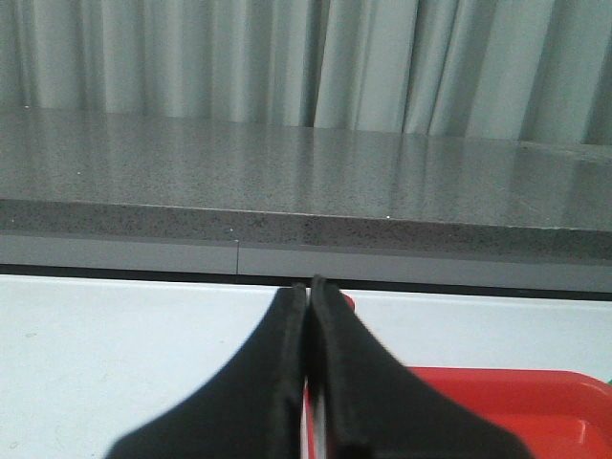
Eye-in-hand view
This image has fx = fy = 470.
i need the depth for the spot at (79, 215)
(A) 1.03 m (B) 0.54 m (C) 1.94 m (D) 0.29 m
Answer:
B
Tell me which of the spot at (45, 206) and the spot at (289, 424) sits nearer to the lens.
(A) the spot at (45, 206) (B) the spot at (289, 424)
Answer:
B
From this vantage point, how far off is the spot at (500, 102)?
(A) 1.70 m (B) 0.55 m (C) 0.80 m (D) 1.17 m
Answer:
D
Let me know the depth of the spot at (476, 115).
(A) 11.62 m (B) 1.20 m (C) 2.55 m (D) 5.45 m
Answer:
B
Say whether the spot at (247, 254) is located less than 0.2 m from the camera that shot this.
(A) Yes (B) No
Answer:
B
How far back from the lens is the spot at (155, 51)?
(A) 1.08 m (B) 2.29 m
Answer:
A
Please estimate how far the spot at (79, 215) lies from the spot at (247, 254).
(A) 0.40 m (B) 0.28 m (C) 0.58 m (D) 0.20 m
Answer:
D
